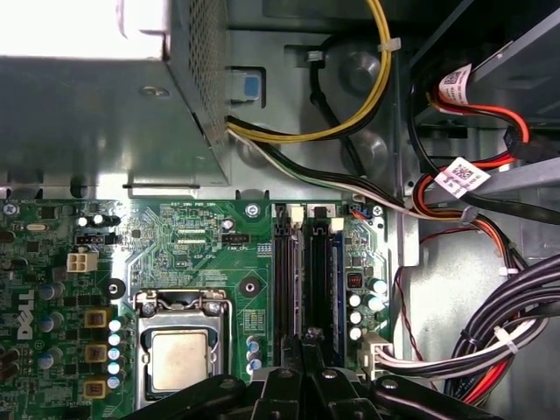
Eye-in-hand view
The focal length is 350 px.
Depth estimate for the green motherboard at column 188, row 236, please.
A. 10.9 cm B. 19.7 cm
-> B
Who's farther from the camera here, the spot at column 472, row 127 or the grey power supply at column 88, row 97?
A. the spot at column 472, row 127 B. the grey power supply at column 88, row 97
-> A
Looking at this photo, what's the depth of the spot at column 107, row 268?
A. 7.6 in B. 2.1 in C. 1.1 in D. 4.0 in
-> A
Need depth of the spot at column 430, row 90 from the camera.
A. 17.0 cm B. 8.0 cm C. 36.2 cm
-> A
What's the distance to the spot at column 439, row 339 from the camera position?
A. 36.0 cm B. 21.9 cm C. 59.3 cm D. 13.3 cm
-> B
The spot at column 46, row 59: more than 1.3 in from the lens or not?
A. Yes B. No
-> A
